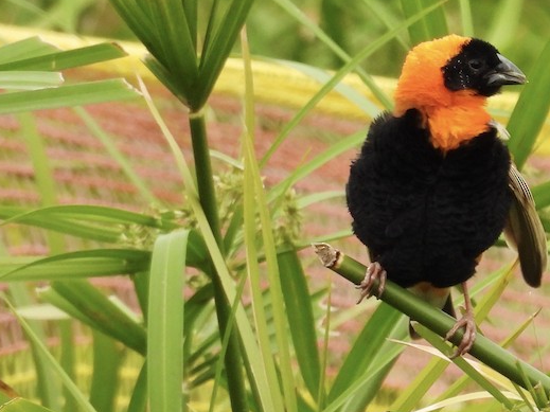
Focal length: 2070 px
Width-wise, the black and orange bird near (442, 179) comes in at 64 mm.
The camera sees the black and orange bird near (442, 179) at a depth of 739 mm.
